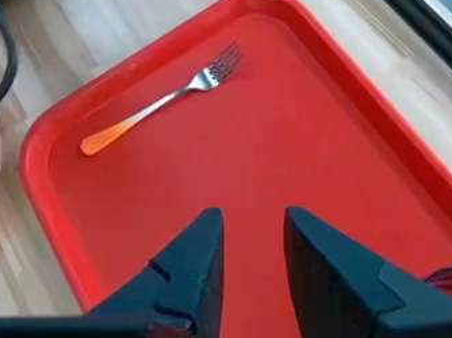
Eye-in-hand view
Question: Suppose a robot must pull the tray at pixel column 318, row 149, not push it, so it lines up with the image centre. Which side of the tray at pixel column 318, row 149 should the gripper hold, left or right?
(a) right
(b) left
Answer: b

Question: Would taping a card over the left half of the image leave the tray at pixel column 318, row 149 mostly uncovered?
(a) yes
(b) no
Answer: a

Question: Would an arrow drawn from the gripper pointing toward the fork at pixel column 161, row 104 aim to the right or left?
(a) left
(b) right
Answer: a

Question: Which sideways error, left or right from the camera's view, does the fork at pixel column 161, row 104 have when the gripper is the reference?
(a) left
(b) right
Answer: a

